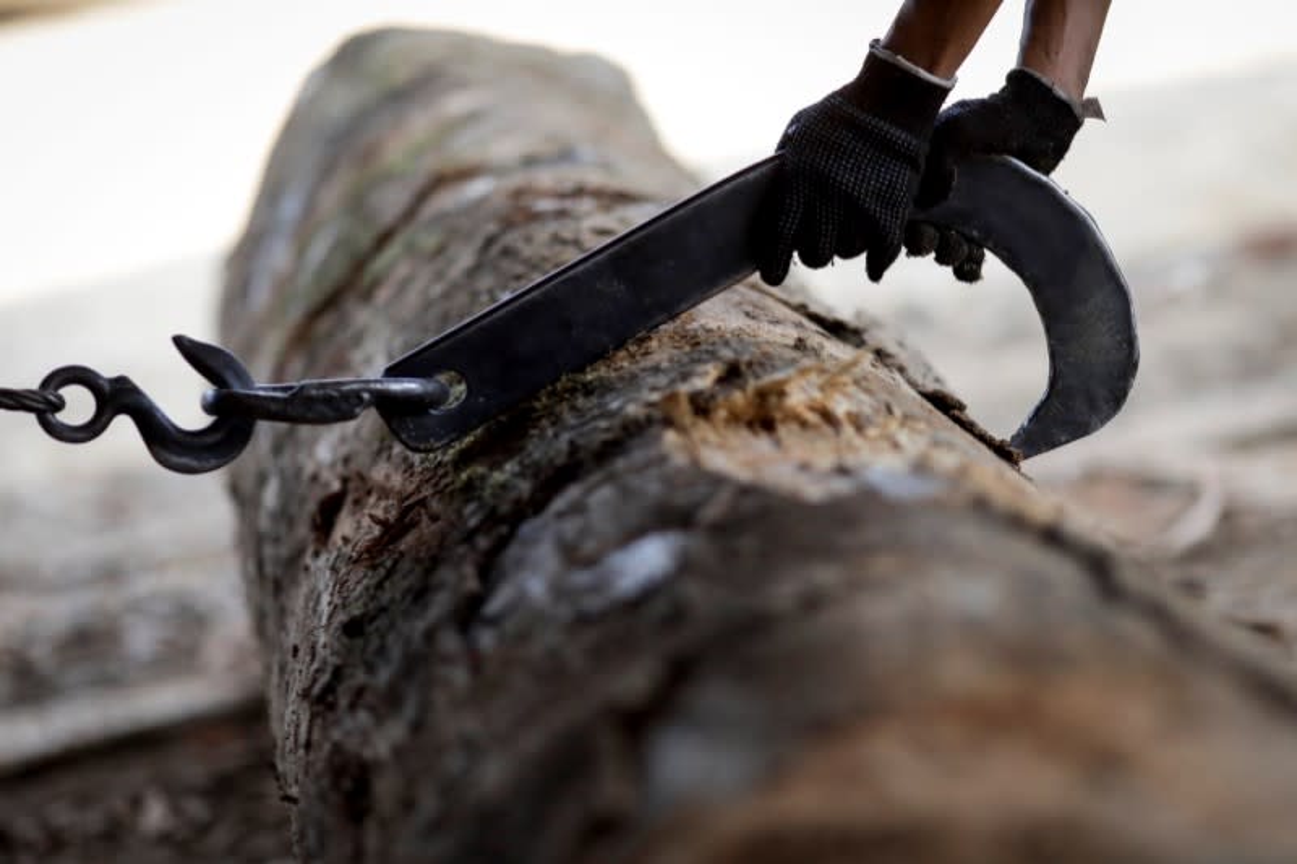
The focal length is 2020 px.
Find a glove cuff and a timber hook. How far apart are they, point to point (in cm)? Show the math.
Glove cuff: at (897, 91), depth ~ 134.2 cm
Timber hook: at (153, 417), depth ~ 128.3 cm
Offset across the image ~ 52.6 cm
Depth offset = 134.2 - 128.3 = 5.9 cm
Total distance = sqrt(offset across the image**2 + depth offset**2) = sqrt(52.6**2 + 5.9**2) = 52.9 cm
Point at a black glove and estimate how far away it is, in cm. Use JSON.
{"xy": [851, 171], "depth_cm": 133.5}
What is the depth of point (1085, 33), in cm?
141.9
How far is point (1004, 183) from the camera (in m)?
1.38
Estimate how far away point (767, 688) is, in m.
0.96
